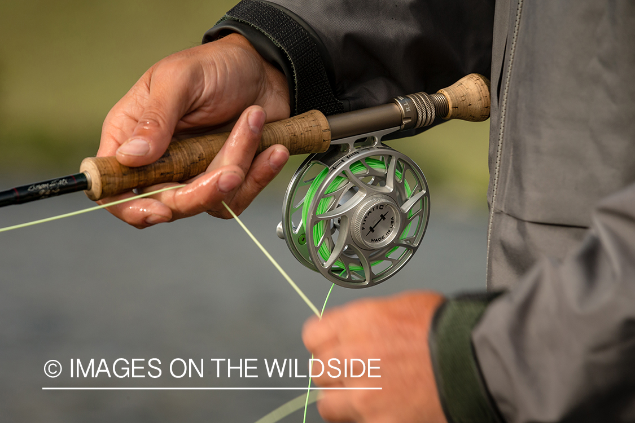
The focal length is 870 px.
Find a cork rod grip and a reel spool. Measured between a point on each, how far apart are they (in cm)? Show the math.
Cork rod grip: at (201, 156), depth ≈ 56.9 cm
Reel spool: at (356, 211), depth ≈ 60.6 cm
Difference across the image ≈ 10.9 cm
Depth difference = 60.6 - 56.9 = 3.7 cm
Total distance = √(difference across the image² + depth difference²) = √(10.9² + 3.7²) = 11.5 cm
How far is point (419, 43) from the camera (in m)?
0.632
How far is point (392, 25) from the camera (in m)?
0.626
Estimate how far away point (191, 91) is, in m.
0.583
